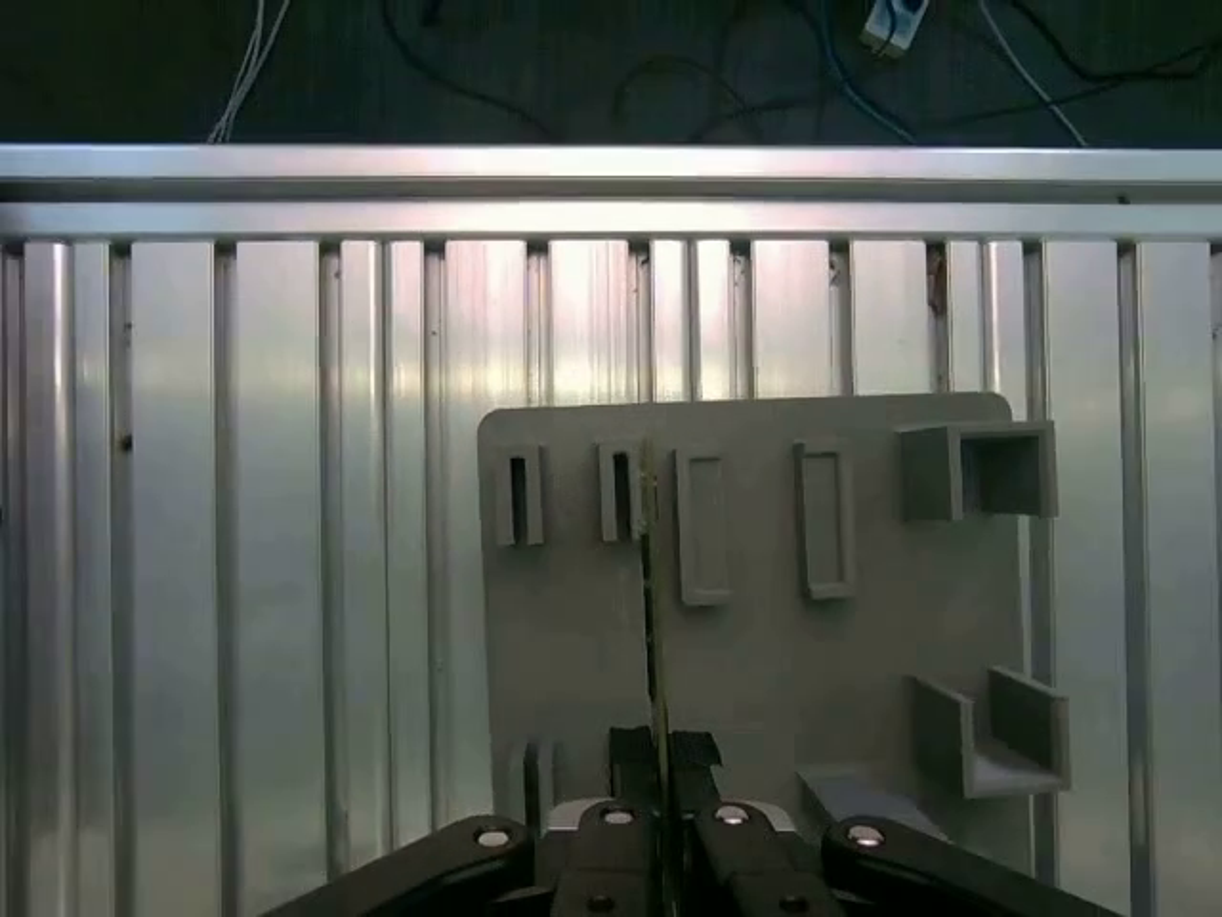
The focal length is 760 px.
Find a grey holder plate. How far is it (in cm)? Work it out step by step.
Position in the image: (821, 602)
Endpoints: (487, 645), (1020, 626)
Size in the image = √((1020 − 487)² + (645 − 626)²) = 533 px
Actual size ≈ 20.4 cm
Depth = focal length × actual size ÷ size in the image = 760 × 20.4 ÷ 533 = 29.1 cm
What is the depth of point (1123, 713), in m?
0.30
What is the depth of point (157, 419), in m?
0.29
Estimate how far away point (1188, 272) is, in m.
0.30
